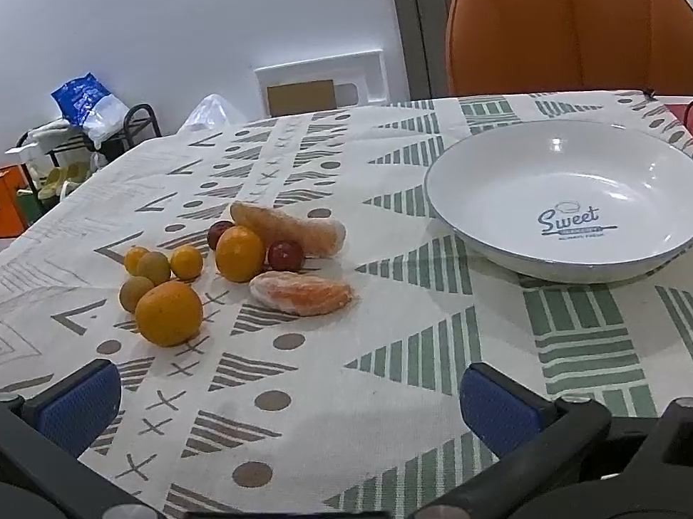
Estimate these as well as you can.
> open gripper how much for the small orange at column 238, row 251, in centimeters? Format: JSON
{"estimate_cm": 3.5}
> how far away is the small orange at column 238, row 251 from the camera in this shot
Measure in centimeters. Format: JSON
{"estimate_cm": 36.1}
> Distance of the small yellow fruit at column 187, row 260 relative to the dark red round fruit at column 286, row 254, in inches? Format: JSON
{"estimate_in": 3.0}
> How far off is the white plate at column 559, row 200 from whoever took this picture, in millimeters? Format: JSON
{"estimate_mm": 358}
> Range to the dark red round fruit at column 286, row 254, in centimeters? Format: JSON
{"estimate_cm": 36.0}
